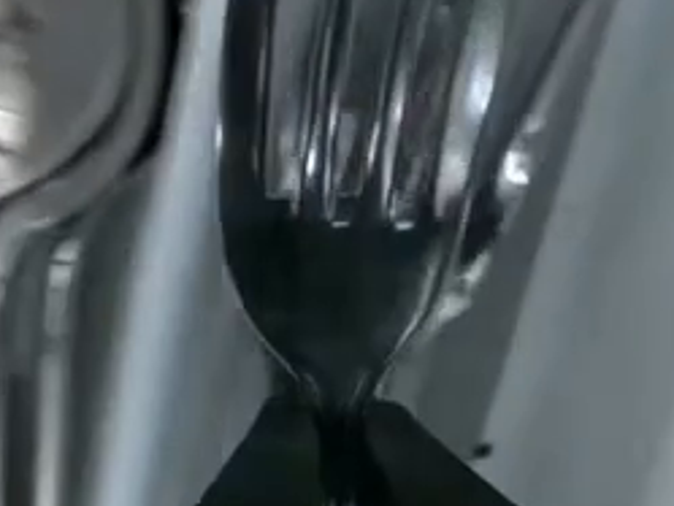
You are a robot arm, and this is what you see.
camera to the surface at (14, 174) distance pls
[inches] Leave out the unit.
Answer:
4.7
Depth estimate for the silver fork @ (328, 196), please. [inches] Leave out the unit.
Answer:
4.3
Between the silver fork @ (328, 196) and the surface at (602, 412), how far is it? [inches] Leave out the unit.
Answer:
2.1
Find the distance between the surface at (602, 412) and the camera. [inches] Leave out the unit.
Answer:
5.1
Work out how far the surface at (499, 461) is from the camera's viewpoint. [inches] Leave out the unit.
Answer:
5.2
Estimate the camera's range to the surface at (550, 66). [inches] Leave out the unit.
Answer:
4.7
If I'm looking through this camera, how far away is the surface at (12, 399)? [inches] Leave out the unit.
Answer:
4.9
